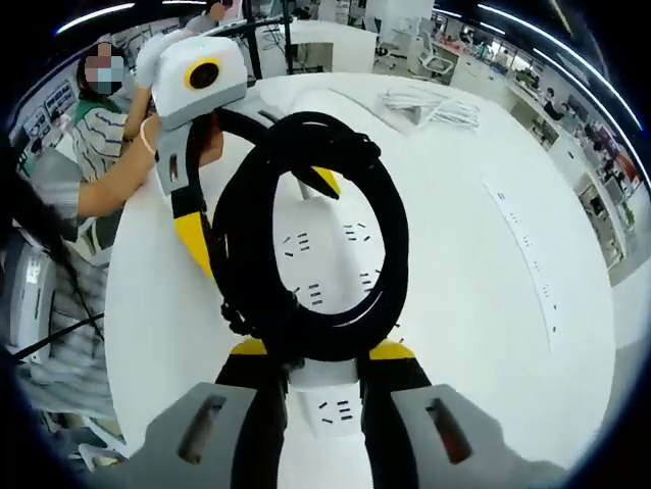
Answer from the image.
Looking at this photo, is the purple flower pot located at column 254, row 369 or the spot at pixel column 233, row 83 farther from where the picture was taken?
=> No purple flower pot in this image.
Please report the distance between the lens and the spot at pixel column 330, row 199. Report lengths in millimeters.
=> Approx. 199 mm.
